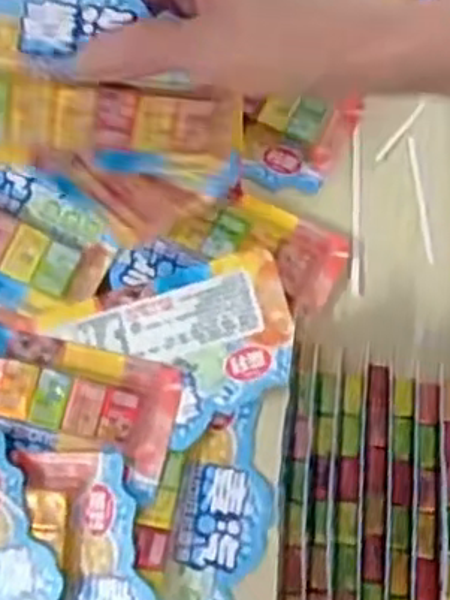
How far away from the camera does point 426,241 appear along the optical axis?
42.9 centimetres

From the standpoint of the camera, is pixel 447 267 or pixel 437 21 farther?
pixel 447 267

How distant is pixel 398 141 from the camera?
1.436 ft

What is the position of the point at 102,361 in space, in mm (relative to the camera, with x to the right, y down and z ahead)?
(-57, 28, 408)

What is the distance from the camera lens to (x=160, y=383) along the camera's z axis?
403 millimetres

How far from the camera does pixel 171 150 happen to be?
35.7 cm

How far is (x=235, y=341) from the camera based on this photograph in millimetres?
401

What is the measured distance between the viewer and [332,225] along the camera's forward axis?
434 millimetres

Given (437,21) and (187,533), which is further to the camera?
(187,533)

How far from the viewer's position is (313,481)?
0.362 m

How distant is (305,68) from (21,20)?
10.7 cm

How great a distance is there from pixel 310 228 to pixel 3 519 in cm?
19.5

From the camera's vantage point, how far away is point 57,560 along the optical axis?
0.382m

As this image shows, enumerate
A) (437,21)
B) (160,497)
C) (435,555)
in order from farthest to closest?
(160,497), (435,555), (437,21)

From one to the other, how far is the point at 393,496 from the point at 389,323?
90 mm

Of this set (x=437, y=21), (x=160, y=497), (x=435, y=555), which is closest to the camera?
(x=437, y=21)

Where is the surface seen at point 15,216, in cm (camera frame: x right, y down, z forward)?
(-10.4, -4.1, 42.4)

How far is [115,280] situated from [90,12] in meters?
0.146

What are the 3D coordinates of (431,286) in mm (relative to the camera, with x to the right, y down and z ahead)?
(100, -7, 422)

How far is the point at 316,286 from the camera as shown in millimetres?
418

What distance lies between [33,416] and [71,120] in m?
0.143

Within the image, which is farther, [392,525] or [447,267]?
[447,267]

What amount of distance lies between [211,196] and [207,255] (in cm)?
3.7
